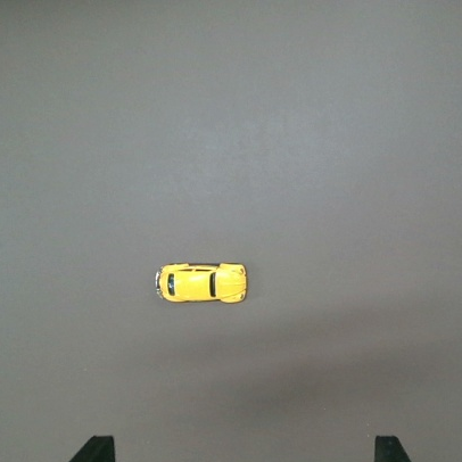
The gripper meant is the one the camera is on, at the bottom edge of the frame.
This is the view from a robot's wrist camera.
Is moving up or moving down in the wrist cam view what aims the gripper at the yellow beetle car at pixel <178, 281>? up
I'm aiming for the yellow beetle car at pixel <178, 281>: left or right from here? left
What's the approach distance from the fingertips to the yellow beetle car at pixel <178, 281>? 0.359 m
